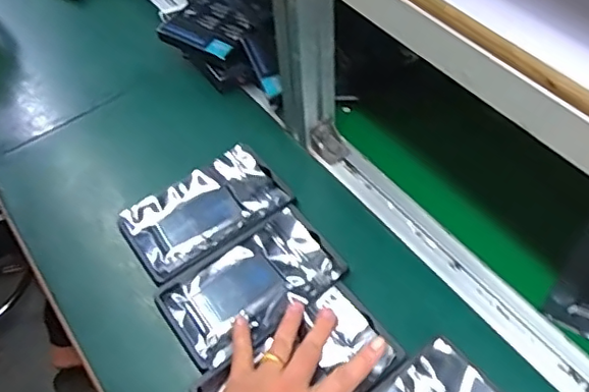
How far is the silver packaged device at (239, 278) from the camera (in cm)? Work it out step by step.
Endpoints: (180, 342), (327, 245)
Real span ≈ 16.0 cm
Apparent span = √((327 - 180)² + (342 - 245)²) = 176 px
Focal length ≈ 580 px
Depth = focal length × real span / apparent span = 580 × 16.0 / 176 = 52.7 cm
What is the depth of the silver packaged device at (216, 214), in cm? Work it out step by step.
Endpoints: (134, 253), (268, 167)
Real span ≈ 15.9 cm
Apparent span = √((268 - 134)² + (253 - 167)²) = 159 px
Depth = focal length × real span / apparent span = 580 × 15.9 / 159 = 58.0 cm
